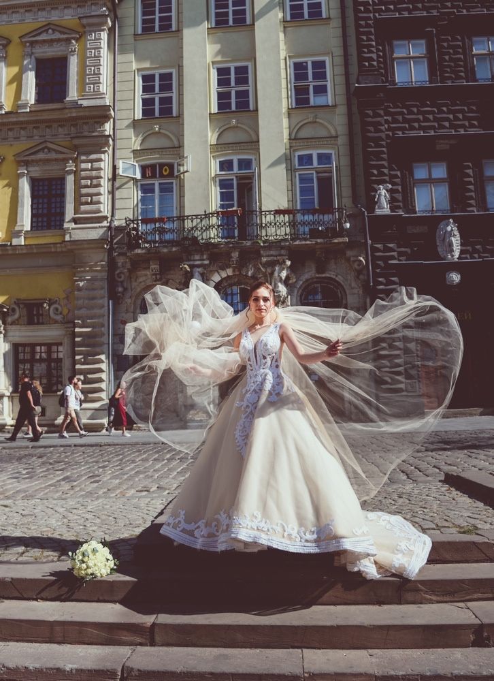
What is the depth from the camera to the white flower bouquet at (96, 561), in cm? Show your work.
Edges: (69, 562), (117, 562)
True span across the line of sight ≈ 30.7 cm
Apparent span = 117 − 69 = 48 px
Focal length ≈ 560 px
Distance from the camera = focal length × true span ÷ apparent span = 560 × 30.7 ÷ 48 = 358.2 cm
